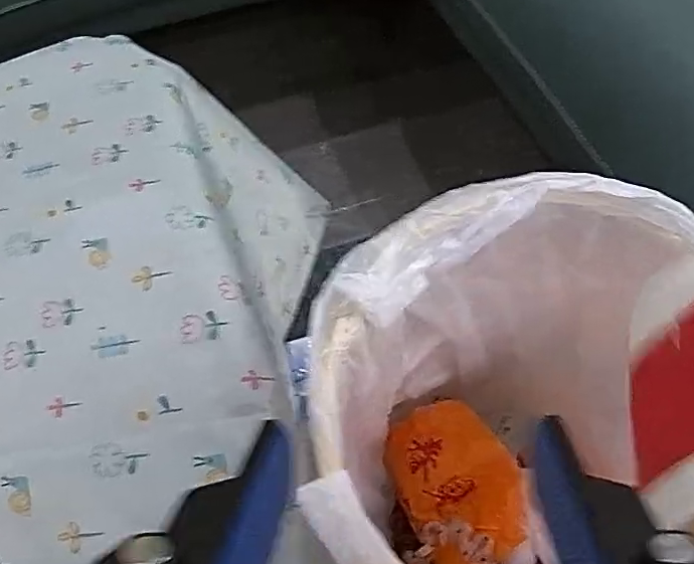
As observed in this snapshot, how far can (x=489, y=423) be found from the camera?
0.453 m

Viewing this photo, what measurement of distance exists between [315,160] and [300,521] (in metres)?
0.754

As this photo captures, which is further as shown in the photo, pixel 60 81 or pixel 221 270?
pixel 60 81

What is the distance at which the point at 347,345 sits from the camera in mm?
263

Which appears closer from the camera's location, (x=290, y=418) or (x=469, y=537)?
(x=290, y=418)

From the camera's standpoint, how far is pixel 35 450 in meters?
0.258

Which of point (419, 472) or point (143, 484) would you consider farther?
point (419, 472)

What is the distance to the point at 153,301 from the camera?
302 mm

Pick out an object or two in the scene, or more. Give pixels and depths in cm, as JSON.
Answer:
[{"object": "white liner", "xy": [512, 210], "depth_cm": 30.4}, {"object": "orange wrapper", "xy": [458, 480], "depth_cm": 39.4}]

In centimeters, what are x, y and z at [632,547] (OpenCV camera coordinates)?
(4.1, 4.0, 7.8)

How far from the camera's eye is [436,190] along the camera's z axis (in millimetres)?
921

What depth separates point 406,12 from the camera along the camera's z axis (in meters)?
1.144

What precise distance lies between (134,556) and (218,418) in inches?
7.71

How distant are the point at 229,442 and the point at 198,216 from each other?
0.421ft

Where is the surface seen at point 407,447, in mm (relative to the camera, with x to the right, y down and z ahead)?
(41, 116, 422)

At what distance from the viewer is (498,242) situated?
31.3 cm

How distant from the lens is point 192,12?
852 mm

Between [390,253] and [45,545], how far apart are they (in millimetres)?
209
